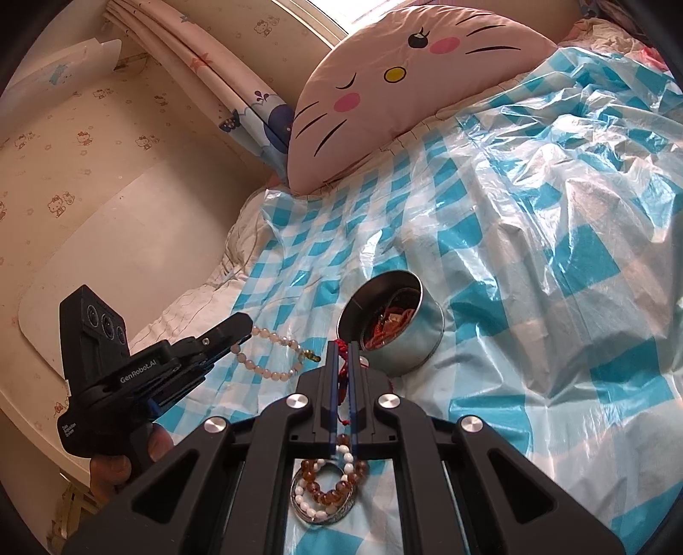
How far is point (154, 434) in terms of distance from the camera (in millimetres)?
125

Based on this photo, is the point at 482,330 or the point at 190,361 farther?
the point at 482,330

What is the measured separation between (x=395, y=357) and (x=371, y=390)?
13.6 centimetres

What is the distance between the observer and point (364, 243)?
1.417 ft

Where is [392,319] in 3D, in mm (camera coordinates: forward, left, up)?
(264, -50, -34)

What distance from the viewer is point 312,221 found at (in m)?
0.788

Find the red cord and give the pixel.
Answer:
(342, 376)

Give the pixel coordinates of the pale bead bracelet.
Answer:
(273, 354)

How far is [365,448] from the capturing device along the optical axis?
66 millimetres

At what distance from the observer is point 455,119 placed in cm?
54.8

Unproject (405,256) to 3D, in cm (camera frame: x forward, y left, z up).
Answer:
(34.0, -8.2, 4.0)

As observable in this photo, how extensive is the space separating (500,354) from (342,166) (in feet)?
2.822

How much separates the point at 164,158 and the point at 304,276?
1.002 m

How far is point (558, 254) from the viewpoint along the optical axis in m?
0.158

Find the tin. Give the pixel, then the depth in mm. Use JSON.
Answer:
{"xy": [406, 349], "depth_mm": 214}

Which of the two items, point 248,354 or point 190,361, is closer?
point 190,361

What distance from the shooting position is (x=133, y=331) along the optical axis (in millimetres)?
655

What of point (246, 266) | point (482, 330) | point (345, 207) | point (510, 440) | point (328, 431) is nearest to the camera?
point (328, 431)

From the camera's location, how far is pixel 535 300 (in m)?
0.160

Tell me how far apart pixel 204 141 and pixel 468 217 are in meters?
1.376
